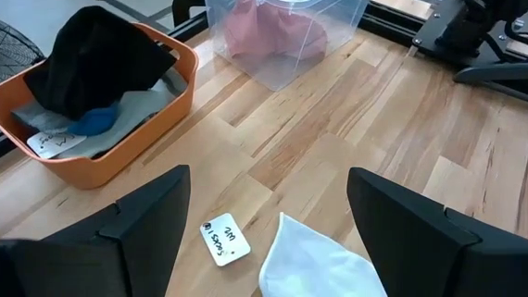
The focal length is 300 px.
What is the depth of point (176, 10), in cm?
55.3
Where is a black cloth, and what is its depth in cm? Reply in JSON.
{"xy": [101, 56], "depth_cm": 33.0}
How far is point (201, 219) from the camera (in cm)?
31.2
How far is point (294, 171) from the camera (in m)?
0.35
